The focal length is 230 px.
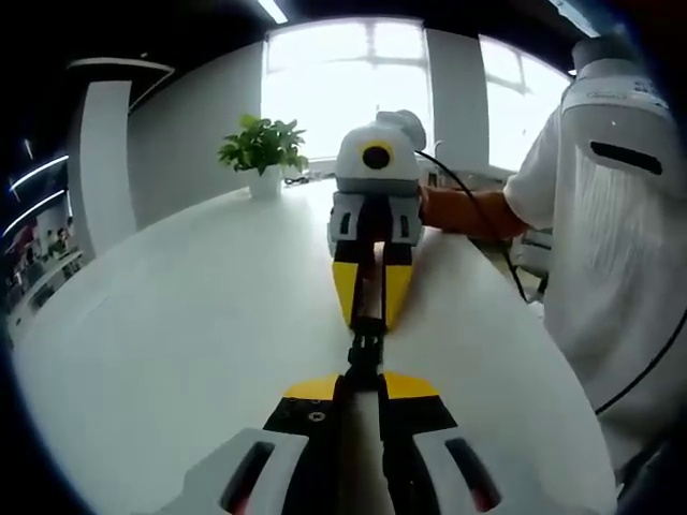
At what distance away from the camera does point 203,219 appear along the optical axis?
1.945 ft

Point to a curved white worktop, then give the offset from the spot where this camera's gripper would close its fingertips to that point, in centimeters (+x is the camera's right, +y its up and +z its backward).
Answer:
(193, 322), offset (-15.1, 0.0, -5.1)

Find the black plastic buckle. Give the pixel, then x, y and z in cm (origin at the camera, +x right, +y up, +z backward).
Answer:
[365,349], at (0.8, -5.3, -14.5)

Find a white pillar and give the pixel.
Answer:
[104, 161]

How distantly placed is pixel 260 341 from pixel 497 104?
2834mm

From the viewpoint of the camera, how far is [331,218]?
0.210 m

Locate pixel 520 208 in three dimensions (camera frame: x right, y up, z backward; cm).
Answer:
(26.0, 9.5, -27.7)

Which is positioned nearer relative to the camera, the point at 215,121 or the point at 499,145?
the point at 215,121

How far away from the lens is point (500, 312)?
174mm

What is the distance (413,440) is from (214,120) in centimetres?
268.1

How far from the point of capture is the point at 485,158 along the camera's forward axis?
1896mm

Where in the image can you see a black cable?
[515,277]

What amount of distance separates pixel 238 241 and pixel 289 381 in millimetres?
314

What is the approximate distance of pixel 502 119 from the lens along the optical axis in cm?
166.4

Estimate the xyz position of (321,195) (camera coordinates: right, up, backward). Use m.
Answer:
(-0.109, 0.249, -0.739)

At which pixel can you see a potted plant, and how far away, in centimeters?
[263,150], 72.2 centimeters

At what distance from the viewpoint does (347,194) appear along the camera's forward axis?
224 millimetres

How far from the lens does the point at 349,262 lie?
0.594 ft

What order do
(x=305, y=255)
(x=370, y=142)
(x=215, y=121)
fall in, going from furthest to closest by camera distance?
(x=215, y=121) → (x=305, y=255) → (x=370, y=142)

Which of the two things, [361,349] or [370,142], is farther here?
[370,142]

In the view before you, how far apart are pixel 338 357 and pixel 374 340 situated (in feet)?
0.089

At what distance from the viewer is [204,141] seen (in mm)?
1712
